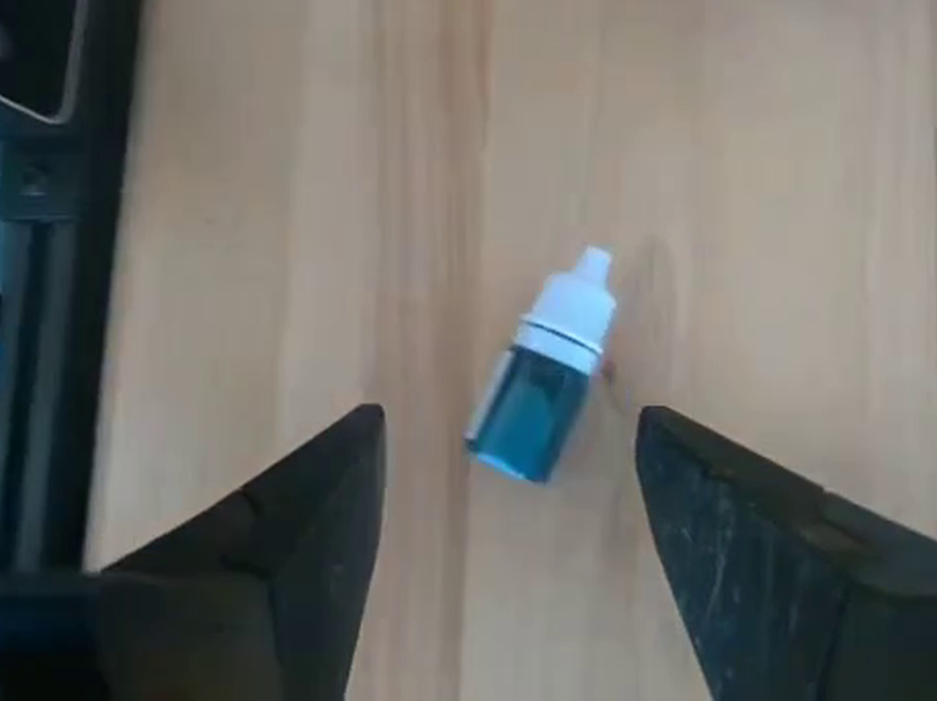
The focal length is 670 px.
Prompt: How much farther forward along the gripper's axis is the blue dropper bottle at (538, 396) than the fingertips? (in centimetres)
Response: 2.0 cm

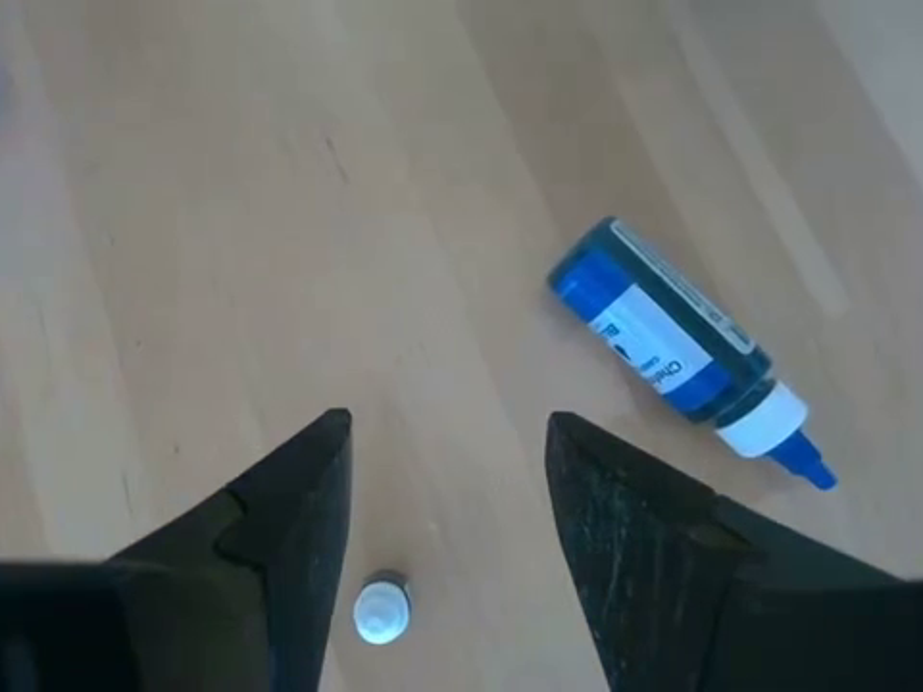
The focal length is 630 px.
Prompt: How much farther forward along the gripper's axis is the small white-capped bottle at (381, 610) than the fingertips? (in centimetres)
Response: 6.3 cm

